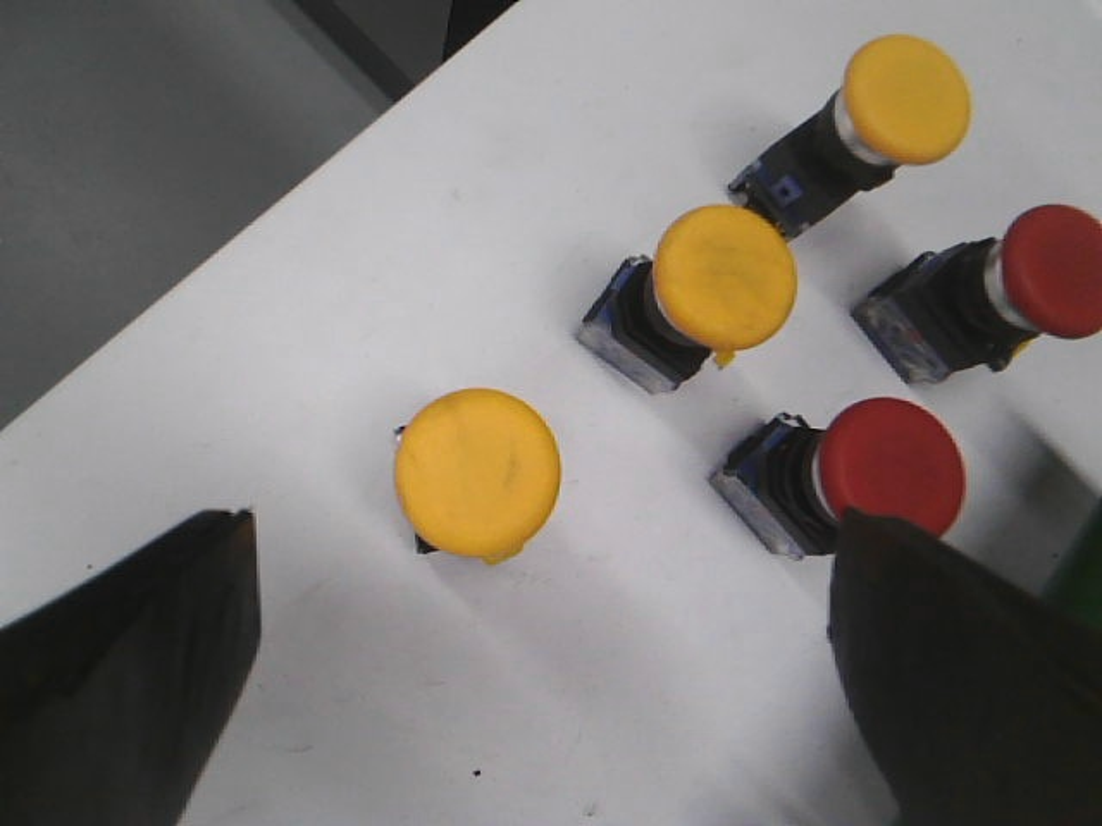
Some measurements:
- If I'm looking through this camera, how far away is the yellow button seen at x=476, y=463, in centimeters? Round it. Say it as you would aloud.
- Nineteen centimetres.
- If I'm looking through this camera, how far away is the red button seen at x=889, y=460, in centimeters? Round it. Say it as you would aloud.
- Twenty-one centimetres.
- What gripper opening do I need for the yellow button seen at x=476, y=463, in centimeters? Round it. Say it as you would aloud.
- Four centimetres.
